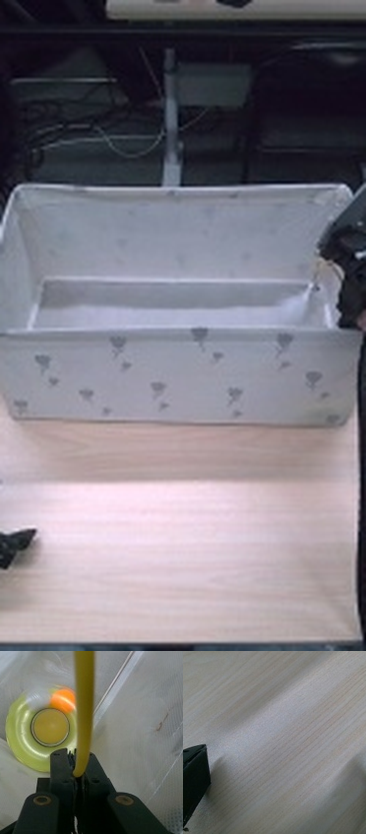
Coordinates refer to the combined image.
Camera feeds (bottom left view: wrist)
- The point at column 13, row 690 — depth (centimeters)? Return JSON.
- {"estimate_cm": 24.2}
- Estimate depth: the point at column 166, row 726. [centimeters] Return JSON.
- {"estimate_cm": 13.2}
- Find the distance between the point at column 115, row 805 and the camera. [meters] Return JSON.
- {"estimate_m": 0.071}
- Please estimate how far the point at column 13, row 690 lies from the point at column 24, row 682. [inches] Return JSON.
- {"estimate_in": 0.6}
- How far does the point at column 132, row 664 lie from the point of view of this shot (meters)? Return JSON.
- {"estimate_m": 0.266}
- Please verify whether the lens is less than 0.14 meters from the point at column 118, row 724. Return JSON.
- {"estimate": false}
